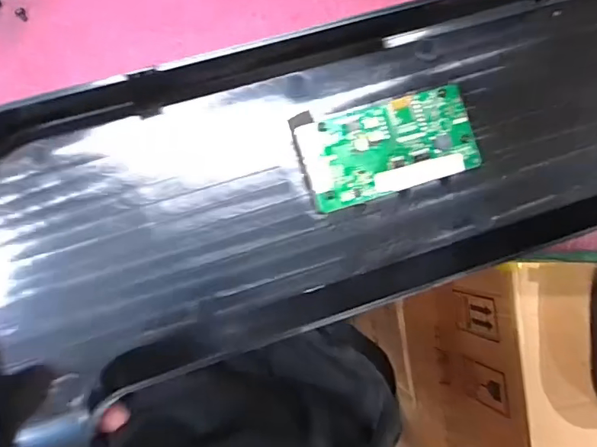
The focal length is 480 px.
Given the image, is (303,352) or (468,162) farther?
(303,352)

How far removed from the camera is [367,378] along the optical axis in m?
0.447

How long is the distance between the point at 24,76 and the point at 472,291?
57.1 centimetres

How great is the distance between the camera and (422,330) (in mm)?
775

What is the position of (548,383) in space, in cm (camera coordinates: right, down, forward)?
(27.6, 17.6, 60.8)

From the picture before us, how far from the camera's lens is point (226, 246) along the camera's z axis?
253 mm

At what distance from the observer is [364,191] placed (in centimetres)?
26.2

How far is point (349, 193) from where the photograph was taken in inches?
10.26

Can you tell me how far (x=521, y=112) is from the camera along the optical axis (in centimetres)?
30.8

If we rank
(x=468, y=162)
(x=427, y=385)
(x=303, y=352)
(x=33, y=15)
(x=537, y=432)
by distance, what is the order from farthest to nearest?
(x=427, y=385)
(x=537, y=432)
(x=303, y=352)
(x=468, y=162)
(x=33, y=15)

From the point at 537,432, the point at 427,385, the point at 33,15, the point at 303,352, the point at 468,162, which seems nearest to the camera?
the point at 33,15

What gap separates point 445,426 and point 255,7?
672mm

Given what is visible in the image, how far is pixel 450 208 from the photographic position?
0.285 m

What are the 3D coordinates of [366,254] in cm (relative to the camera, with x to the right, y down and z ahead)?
(3.4, 1.5, 26.9)

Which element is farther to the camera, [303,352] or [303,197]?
[303,352]

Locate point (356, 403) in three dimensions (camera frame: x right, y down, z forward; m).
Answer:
(0.046, 0.154, 0.445)

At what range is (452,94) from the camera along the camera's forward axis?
27.5cm

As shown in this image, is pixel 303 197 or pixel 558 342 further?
pixel 558 342

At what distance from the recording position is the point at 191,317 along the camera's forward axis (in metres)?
0.250

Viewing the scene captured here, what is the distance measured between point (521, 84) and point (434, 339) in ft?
1.653

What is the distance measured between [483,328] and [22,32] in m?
0.592

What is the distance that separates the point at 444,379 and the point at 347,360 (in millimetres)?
337

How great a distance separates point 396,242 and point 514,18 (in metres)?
0.152
